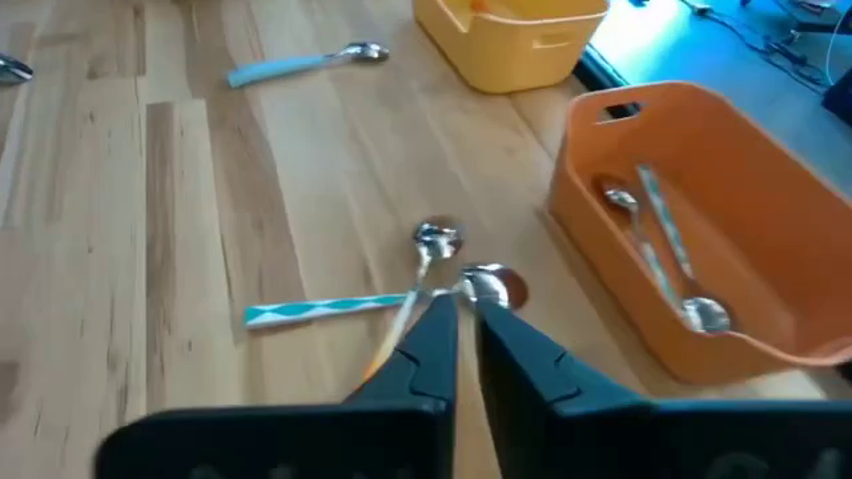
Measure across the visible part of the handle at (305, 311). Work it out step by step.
Real span ≈ 9.2 cm
Edges: (245, 318), (402, 302)
Span in pixels = √((402 - 245)² + (318 - 302)²) = 158 px
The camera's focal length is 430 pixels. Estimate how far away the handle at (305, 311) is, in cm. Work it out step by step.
Depth = focal length · real span / span in pixels = 430 · 9.2 / 158 = 25.0 cm
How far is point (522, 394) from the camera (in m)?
0.067
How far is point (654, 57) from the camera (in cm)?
230.4
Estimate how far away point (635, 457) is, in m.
0.040
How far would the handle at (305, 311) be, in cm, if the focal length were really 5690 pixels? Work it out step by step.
Depth = focal length · real span / span in pixels = 5690 · 9.2 / 158 = 331.3 cm
